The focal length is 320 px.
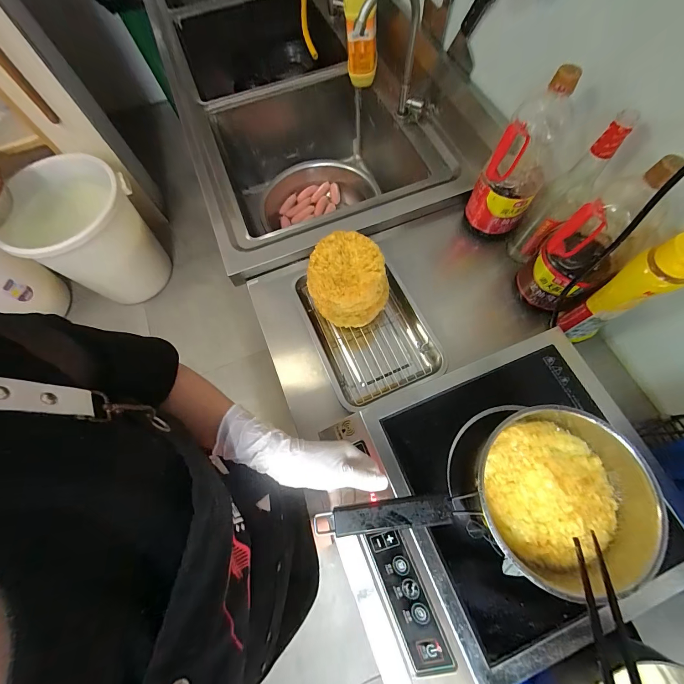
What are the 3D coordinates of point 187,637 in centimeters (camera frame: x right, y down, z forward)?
(-10.2, 19.5, 21.3)

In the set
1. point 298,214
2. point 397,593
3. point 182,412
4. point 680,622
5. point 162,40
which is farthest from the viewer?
point 162,40

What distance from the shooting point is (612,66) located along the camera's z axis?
458 millimetres

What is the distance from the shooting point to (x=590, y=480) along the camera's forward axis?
0.376 m

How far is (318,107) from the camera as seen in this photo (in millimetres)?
998

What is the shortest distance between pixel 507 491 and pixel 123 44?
2.342 metres

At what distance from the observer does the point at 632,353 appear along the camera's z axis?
1.859 feet

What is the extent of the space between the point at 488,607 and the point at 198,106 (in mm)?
1217

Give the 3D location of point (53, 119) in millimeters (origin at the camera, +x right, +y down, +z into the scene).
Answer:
(-1047, -809, 1158)

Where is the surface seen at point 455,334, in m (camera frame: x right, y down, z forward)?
(0.276, -0.020, 0.774)

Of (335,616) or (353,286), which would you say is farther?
(335,616)

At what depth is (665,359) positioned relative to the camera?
0.531 metres

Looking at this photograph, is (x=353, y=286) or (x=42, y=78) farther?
(x=42, y=78)

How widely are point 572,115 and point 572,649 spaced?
0.748 metres

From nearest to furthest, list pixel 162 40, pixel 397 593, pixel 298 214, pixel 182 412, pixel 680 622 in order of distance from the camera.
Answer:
1. pixel 182 412
2. pixel 397 593
3. pixel 680 622
4. pixel 298 214
5. pixel 162 40

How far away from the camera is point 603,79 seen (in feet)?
1.547

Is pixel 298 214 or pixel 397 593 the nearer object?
pixel 397 593

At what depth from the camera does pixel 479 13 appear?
628mm

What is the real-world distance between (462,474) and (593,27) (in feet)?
2.499

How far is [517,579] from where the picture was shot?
39.9 centimetres

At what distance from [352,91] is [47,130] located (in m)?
1.133

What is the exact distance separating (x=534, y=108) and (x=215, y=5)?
4.350ft

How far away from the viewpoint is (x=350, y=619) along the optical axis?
3.602ft
